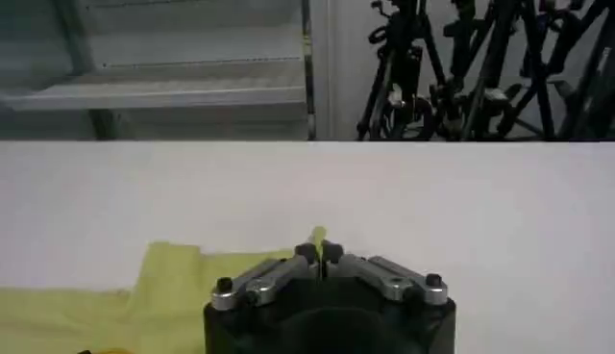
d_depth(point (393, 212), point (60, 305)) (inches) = 2.4
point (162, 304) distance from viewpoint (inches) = 7.7
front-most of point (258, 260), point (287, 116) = point (258, 260)
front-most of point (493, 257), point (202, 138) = point (493, 257)
